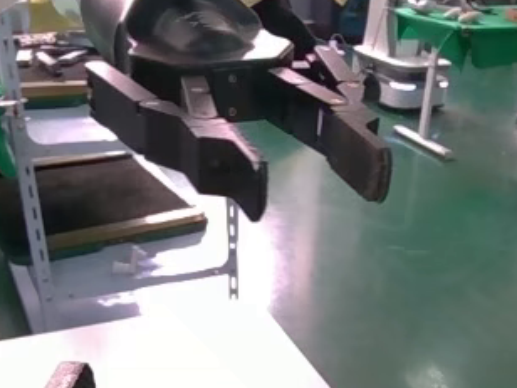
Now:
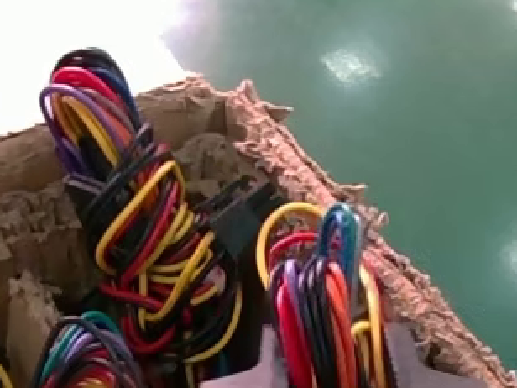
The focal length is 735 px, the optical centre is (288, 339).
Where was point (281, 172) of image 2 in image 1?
out of view
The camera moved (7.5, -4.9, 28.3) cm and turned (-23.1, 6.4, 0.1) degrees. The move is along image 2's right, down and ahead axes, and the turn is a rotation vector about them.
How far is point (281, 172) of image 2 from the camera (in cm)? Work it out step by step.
Same point in image 1: out of view, so can't triangulate
Estimated depth ≈ 19.5 cm
